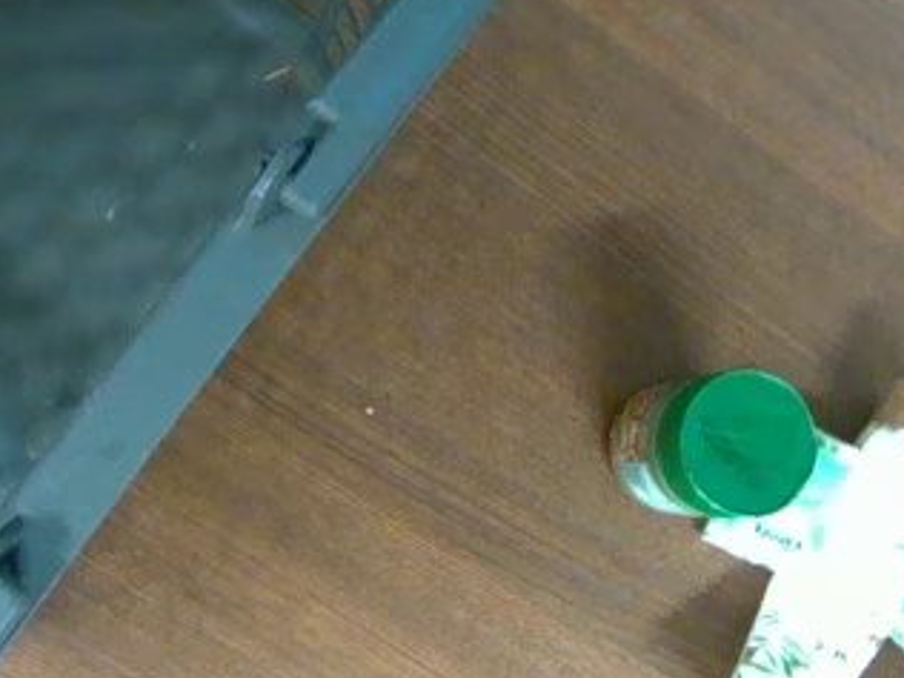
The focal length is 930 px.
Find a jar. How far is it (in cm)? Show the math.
Position in the image: (716, 441)
Opposite edges: (610, 443), (816, 443)
Apparent span = 816 - 610 = 206 px
True span ~ 9.5 cm
Depth = focal length * true span / apparent span = 930 * 9.5 / 206 = 42.9 cm
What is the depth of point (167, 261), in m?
0.43
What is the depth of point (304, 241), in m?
0.20
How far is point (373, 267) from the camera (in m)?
0.47
